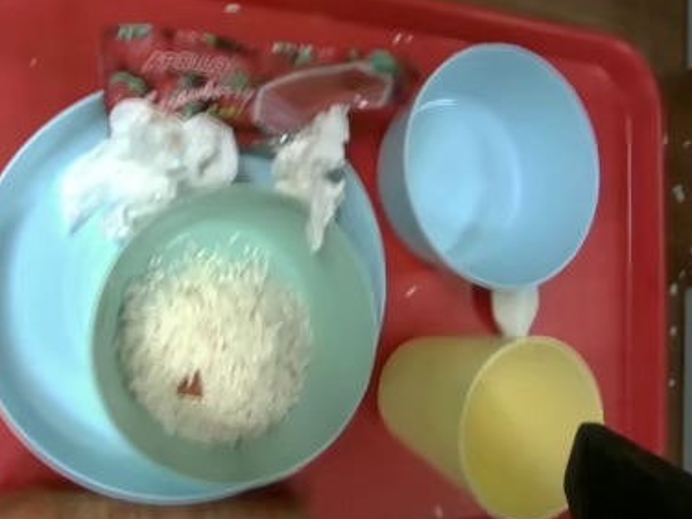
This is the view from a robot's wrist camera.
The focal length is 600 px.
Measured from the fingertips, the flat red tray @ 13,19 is 23.7 centimetres away.
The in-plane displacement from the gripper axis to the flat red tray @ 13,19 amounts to 11.5 centimetres to the left and 4.5 centimetres up.
